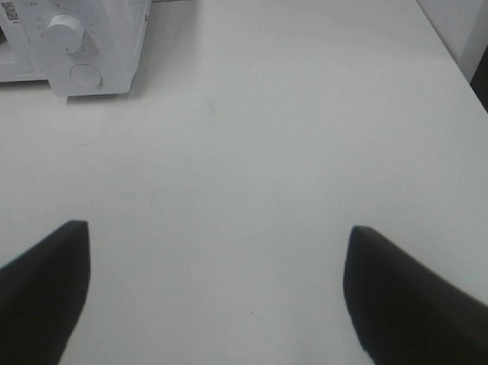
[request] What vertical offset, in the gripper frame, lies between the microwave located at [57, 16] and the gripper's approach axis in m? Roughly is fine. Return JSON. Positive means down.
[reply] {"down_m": -0.03}
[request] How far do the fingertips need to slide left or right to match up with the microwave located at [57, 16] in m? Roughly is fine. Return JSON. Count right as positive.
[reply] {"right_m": -0.16}
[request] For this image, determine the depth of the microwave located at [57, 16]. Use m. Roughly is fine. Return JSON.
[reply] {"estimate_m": 0.45}
